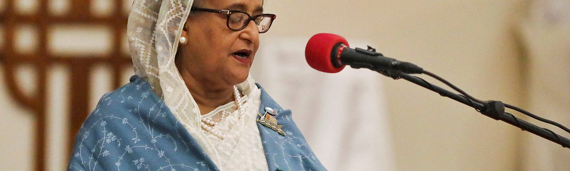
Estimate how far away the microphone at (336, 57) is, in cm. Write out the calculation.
Edge pixels: (310, 66), (421, 68)
True size parallel to the image plane ≈ 18.3 cm
Apparent size = √((421 - 310)² + (68 - 66)²) = 111 px
Focal length ≈ 2410 px
Depth = focal length · true size / apparent size = 2410 · 18.3 / 111 = 397.3 cm
